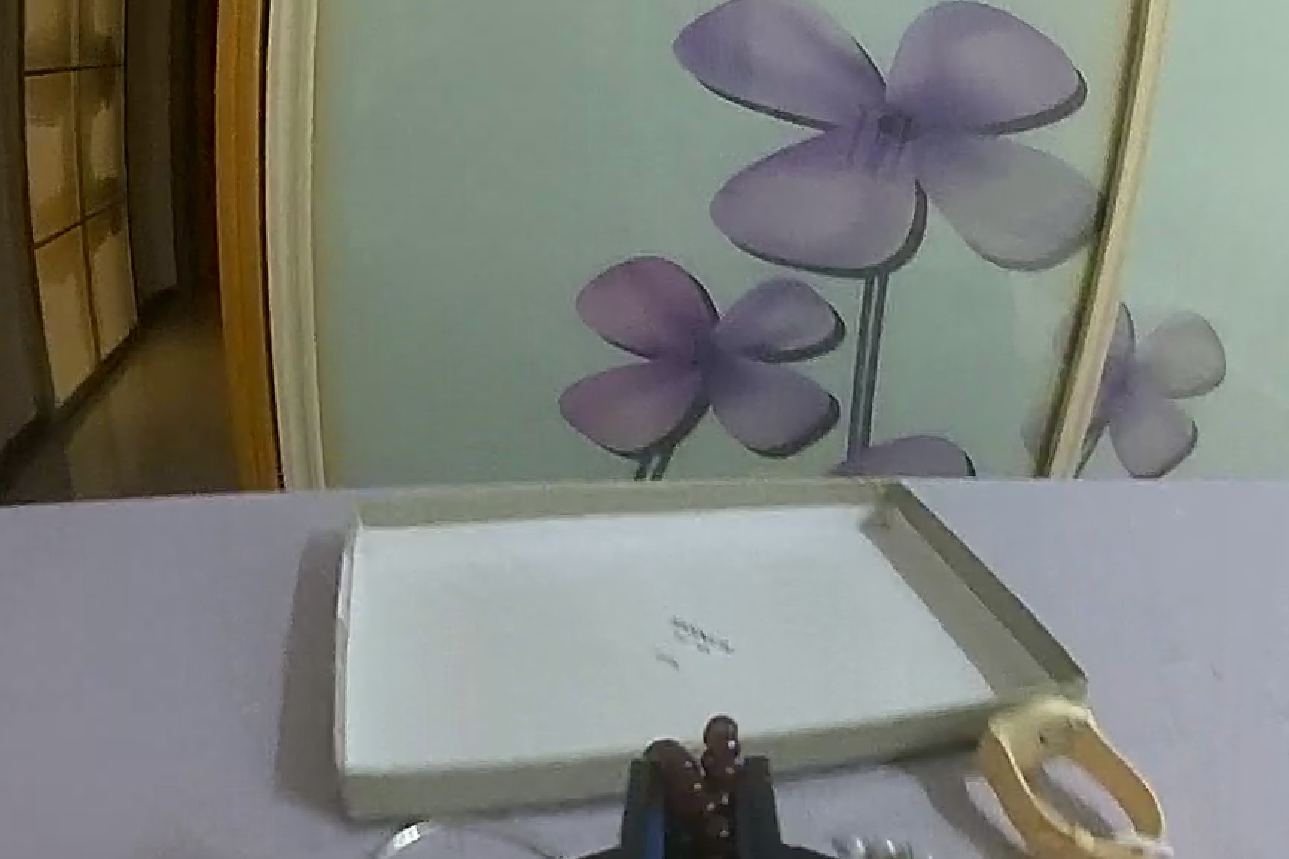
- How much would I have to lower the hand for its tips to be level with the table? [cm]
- Roughly 14.1 centimeters
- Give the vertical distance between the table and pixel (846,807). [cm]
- Roughly 0.0 centimeters
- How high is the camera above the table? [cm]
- Roughly 23.8 centimeters
